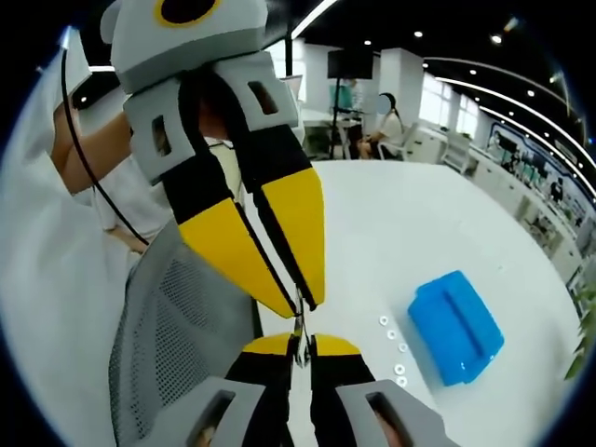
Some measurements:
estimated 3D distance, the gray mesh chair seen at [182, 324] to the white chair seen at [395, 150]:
2.354m
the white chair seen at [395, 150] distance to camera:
1.884m
